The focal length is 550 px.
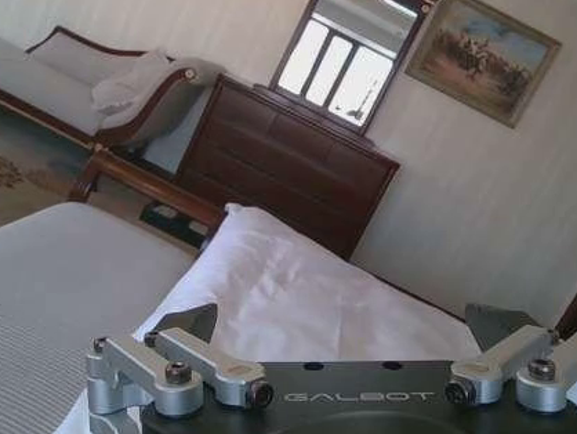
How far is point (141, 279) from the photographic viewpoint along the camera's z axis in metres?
1.411

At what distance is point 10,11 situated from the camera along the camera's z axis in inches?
143.37

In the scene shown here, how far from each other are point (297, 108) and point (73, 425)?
2.750m

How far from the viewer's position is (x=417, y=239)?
3.718m

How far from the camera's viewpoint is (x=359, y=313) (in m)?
1.348

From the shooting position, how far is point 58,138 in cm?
350.2

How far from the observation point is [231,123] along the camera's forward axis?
3.201m

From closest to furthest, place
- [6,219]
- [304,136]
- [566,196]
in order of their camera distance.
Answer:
[6,219], [304,136], [566,196]

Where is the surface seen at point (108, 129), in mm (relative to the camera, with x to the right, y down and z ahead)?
(-975, -479, 2979)

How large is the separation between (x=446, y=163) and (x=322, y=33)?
3.891 ft

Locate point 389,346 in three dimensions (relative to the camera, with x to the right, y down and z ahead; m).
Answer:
(0.233, 0.294, 1.252)

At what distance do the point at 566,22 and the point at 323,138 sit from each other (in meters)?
1.762

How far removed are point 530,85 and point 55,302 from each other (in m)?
3.237

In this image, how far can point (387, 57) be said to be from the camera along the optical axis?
345.6 cm

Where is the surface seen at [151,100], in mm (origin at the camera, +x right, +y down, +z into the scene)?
(-733, -627, 2922)

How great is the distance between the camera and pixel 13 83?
118.51 inches

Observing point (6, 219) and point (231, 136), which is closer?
point (6, 219)

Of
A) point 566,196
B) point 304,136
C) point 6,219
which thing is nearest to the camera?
point 6,219

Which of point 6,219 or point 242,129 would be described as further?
point 242,129

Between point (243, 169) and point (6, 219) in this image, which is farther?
point (243, 169)

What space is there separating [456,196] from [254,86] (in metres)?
1.528

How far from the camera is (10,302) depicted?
1077 mm

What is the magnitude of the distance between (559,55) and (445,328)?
8.505 ft
